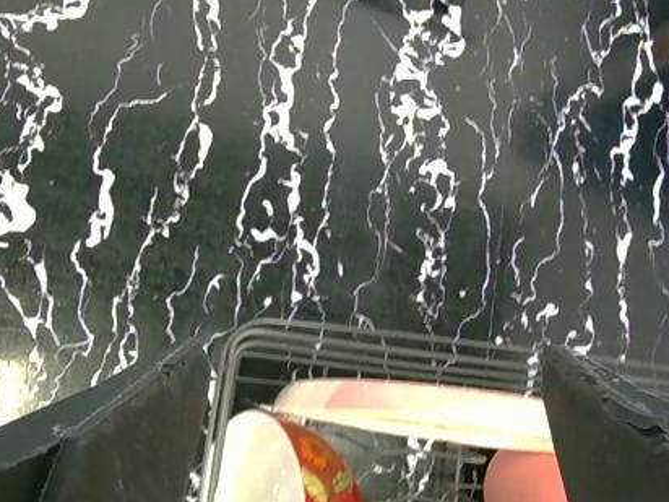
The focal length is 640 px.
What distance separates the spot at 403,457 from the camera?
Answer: 46.3 cm
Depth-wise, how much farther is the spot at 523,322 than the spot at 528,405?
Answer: 24.1 cm
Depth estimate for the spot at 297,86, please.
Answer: 48.6 cm
